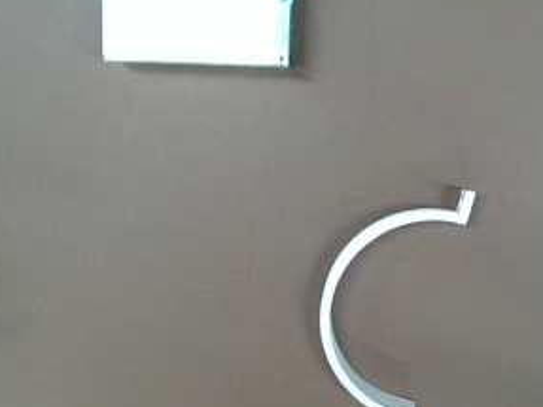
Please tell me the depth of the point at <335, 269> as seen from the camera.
About 54.0cm.
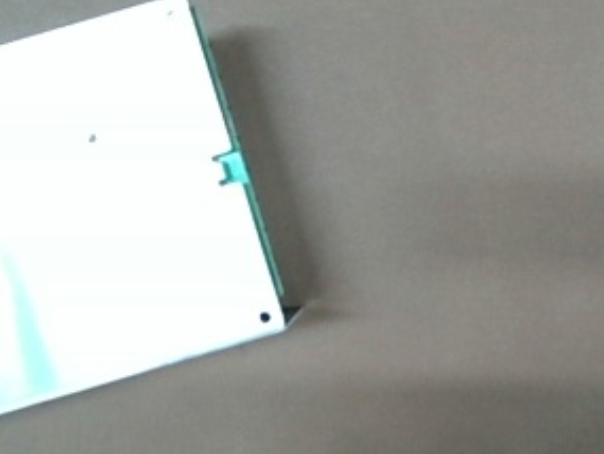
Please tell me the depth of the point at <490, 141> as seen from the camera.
About 26.5cm.
